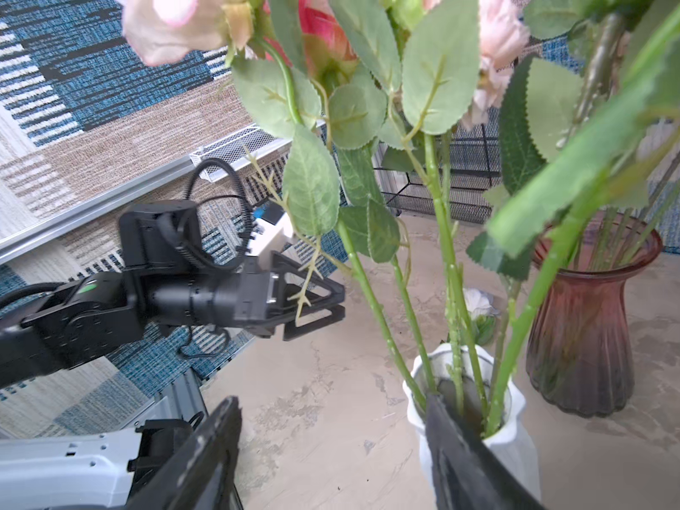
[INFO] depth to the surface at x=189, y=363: 27 inches
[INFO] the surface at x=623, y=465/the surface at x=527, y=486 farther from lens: the surface at x=623, y=465
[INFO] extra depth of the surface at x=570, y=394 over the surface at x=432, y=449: 10 inches
